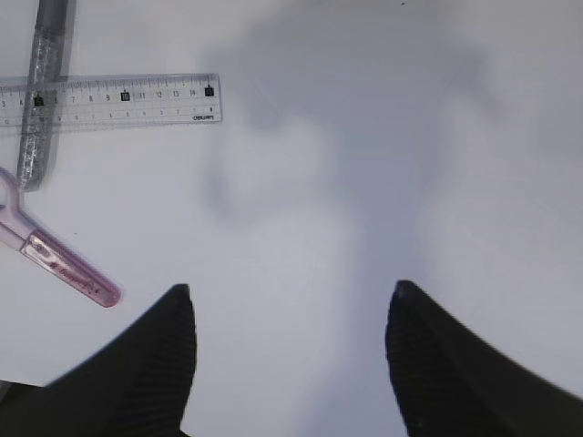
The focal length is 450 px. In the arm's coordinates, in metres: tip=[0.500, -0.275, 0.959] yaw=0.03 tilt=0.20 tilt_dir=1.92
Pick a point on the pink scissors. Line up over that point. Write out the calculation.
Pink scissors: at (21, 234)
Going straight down, the gripper lands at: (301, 179)
Offset right in the image ≈ -0.181 m
Offset up in the image ≈ -0.036 m
Image right, in the arm's axes = (cos(yaw), sin(yaw)) = (cos(0.03), sin(0.03)) = (1.000, 0.030)
Image up, in the arm's axes = (-sin(yaw), cos(yaw)) = (-0.030, 1.000)
Move = offset right × image right + offset up × image up = -0.181 × (1.000, 0.030) + (-0.036) × (-0.030, 1.000) = (-0.180, -0.041) m
New position = tip + move = (0.500, -0.275) + (-0.180, -0.041) = (0.320, -0.316) m
Length of the move = √((-0.180)² + (-0.041)²) = 0.185 m
Lined up before the move (within 0.02 m)? 0.185 ≥ 0.02, so no
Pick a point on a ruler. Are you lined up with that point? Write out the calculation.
Ruler: at (110, 102)
Going straight down, the gripper lands at: (301, 179)
Offset right in the image ≈ -0.118 m
Offset up in the image ≈ 0.048 m
Image right, in the arm's axes = (cos(yaw), sin(yaw)) = (cos(0.03), sin(0.03)) = (1.000, 0.030)
Image up, in the arm's axes = (-sin(yaw), cos(yaw)) = (-0.030, 1.000)
Move = offset right × image right + offset up × image up = -0.118 × (1.000, 0.030) + 0.048 × (-0.030, 1.000) = (-0.119, 0.044) m
New position = tip + move = (0.500, -0.275) + (-0.119, 0.044) = (0.381, -0.231) m
Length of the move = √((-0.119)² + 0.044²) = 0.127 m
Lined up (within 0.02 m)? 0.127 ≥ 0.02, so no
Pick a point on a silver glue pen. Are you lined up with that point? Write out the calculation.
Silver glue pen: at (51, 17)
Going straight down, the gripper lands at: (301, 179)
Offset right in the image ≈ -0.147 m
Offset up in the image ≈ 0.096 m
Image right, in the arm's axes = (cos(yaw), sin(yaw)) = (cos(0.03), sin(0.03)) = (1.000, 0.030)
Image up, in the arm's axes = (-sin(yaw), cos(yaw)) = (-0.030, 1.000)
Move = offset right × image right + offset up × image up = -0.147 × (1.000, 0.030) + 0.096 × (-0.030, 1.000) = (-0.150, 0.092) m
New position = tip + move = (0.500, -0.275) + (-0.150, 0.092) = (0.350, -0.183) m
Length of the move = √((-0.150)² + 0.092²) = 0.176 m
Lined up (within 0.02 m)? 0.176 ≥ 0.02, so no
